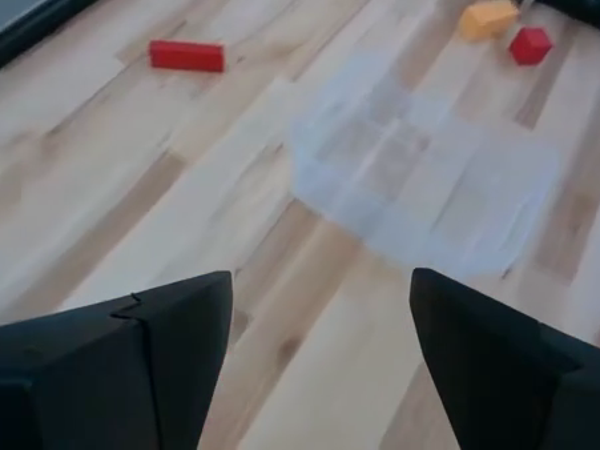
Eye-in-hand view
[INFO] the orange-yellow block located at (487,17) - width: 4.2 cm.
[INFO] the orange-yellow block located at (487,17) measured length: 6.9 cm.
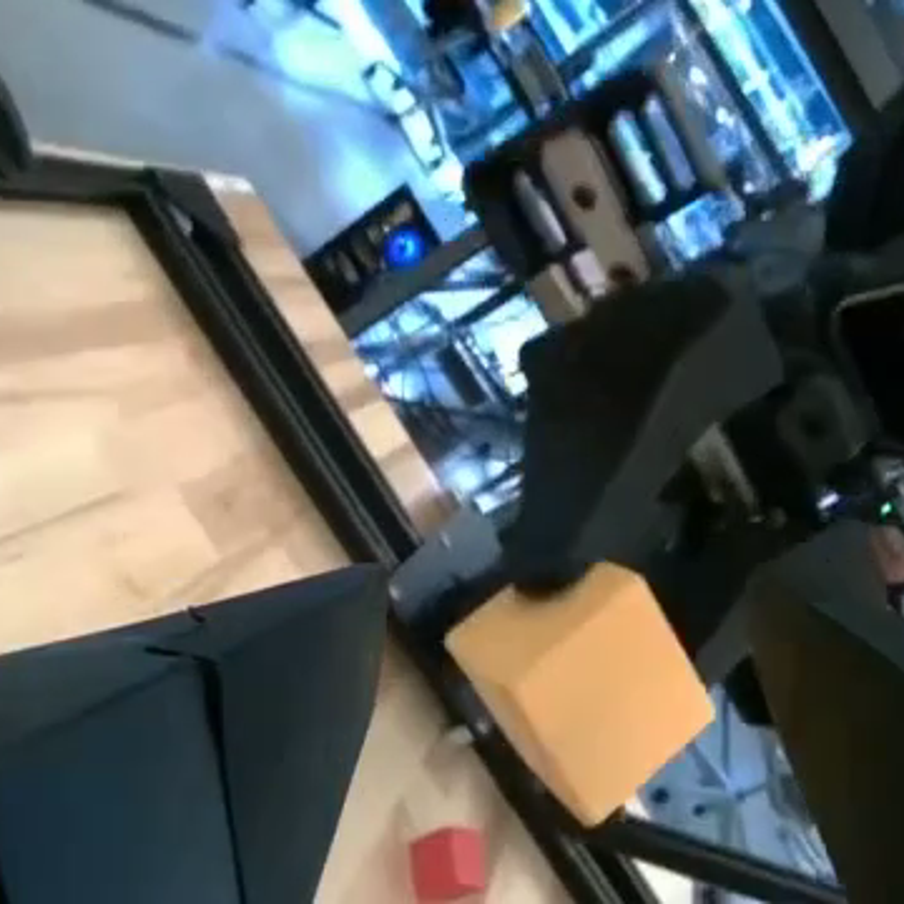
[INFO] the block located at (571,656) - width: 3.3 cm.
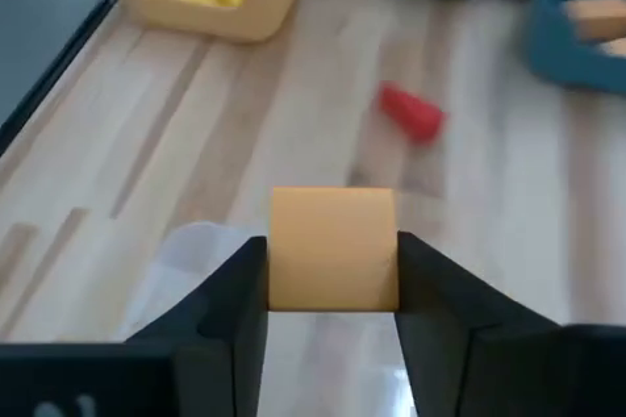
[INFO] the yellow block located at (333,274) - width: 2.9 cm.
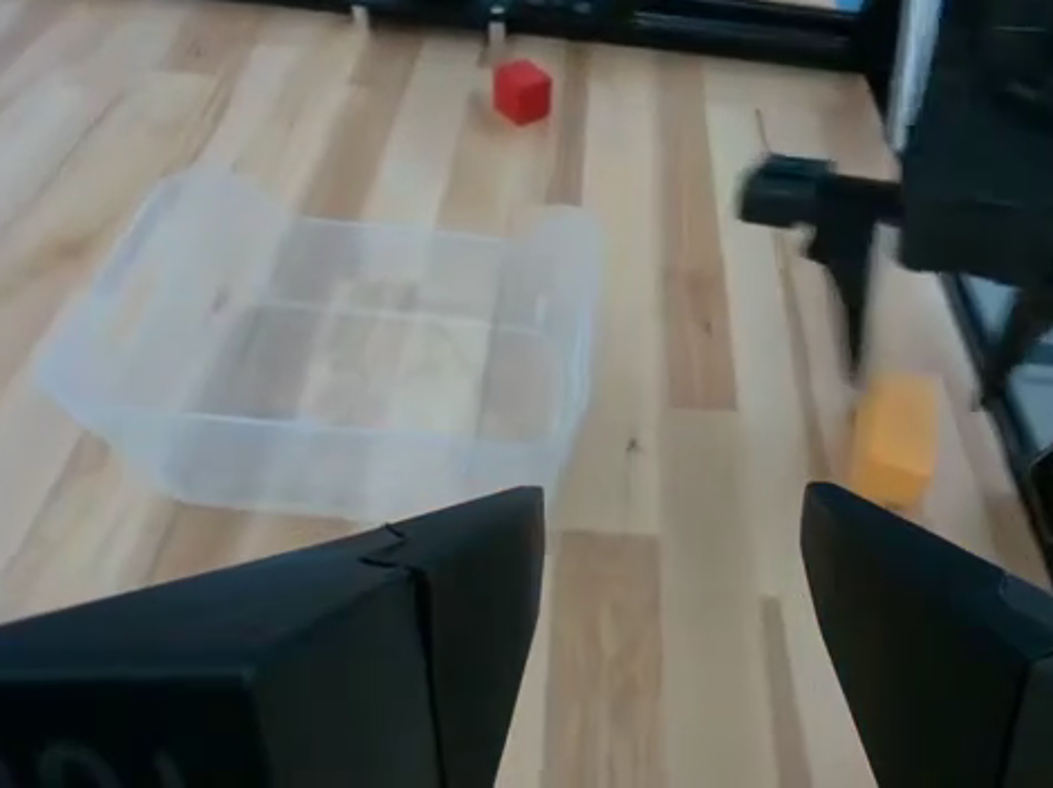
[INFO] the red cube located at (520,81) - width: 3.9 cm.
